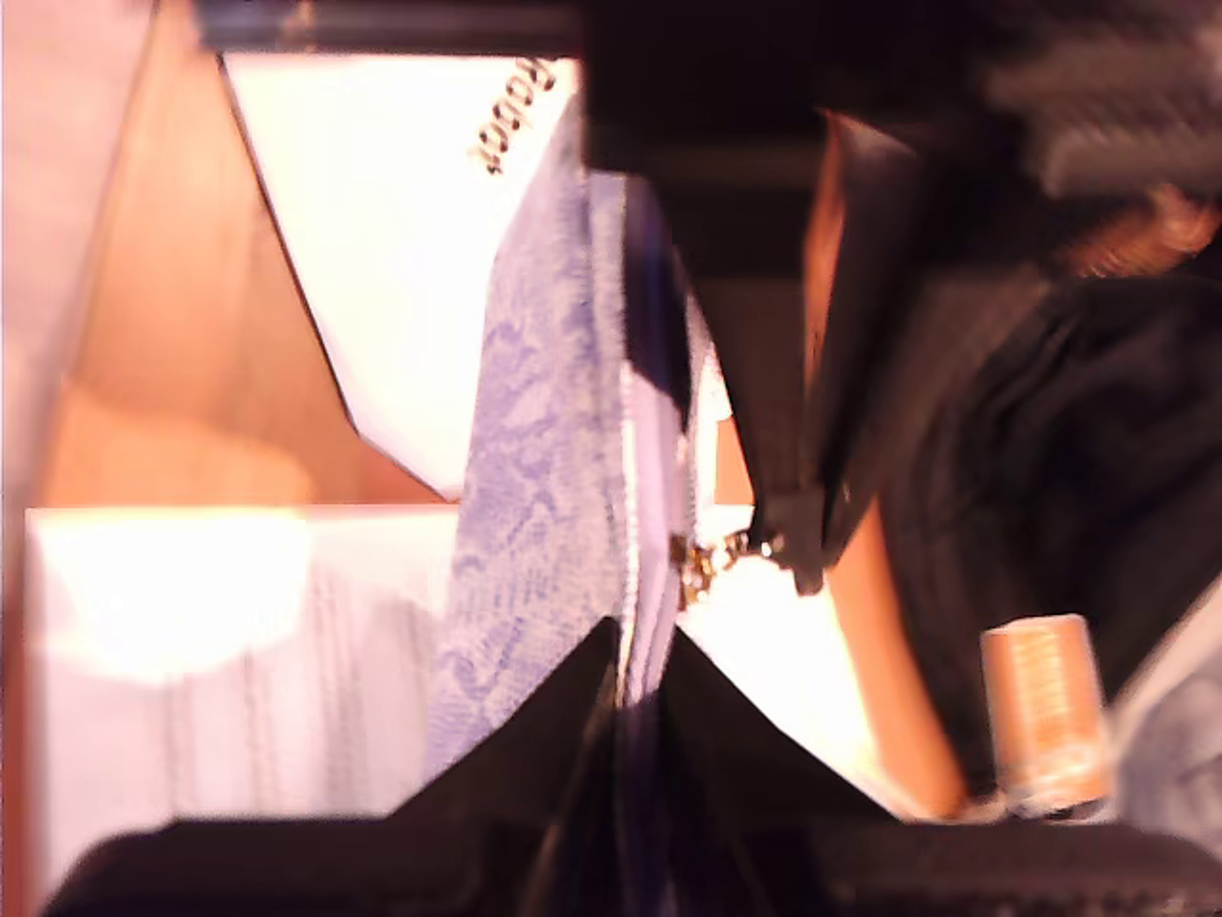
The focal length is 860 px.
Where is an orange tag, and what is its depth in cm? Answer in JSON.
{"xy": [1041, 677], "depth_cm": 44.8}
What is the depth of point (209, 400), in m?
0.27
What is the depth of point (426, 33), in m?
0.11
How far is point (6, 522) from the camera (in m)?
0.23
